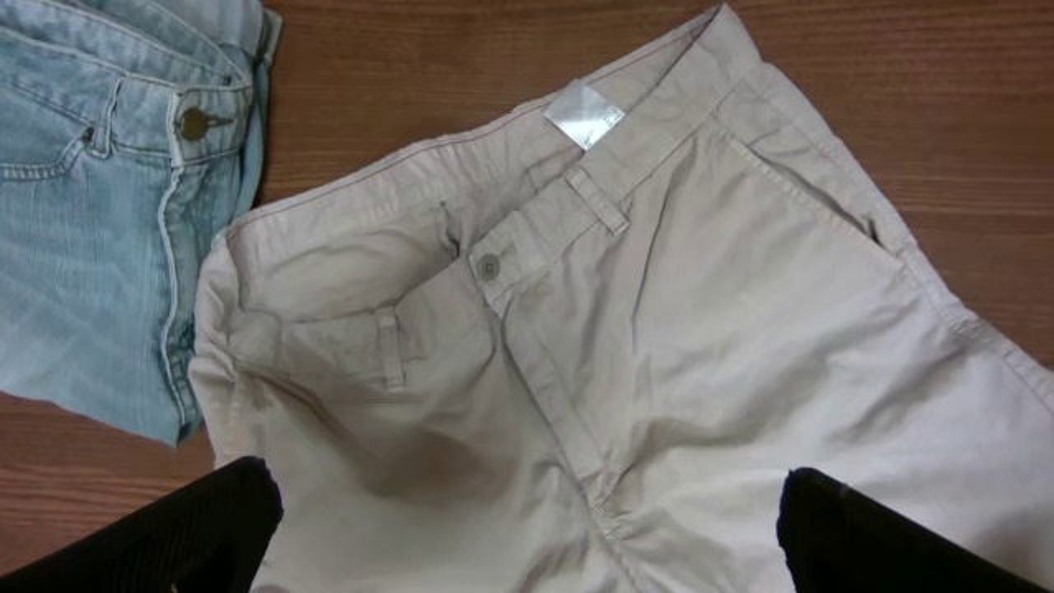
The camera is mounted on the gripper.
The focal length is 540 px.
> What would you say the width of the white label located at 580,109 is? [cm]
4.1cm.
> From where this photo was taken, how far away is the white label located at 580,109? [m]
0.366m.
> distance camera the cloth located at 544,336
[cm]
36.2cm.
